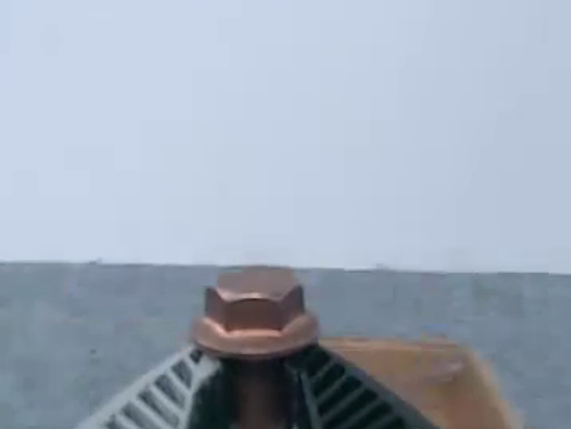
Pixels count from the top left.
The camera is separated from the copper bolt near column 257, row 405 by 0.120 meters.
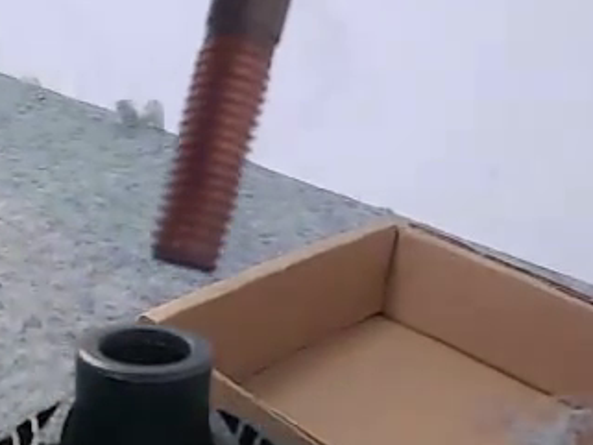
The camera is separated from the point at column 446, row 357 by 0.344 meters.
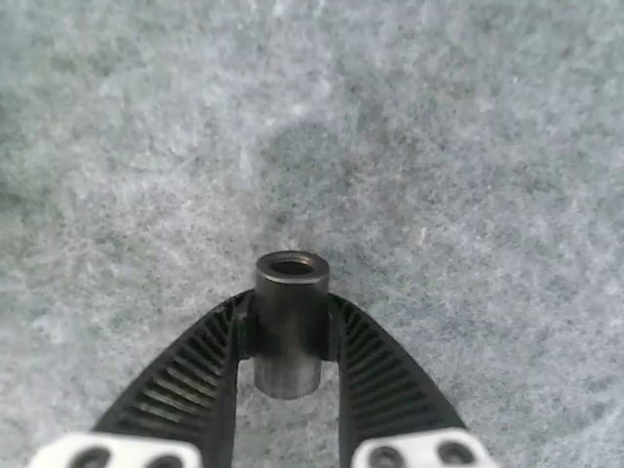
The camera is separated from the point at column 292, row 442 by 0.144 meters.
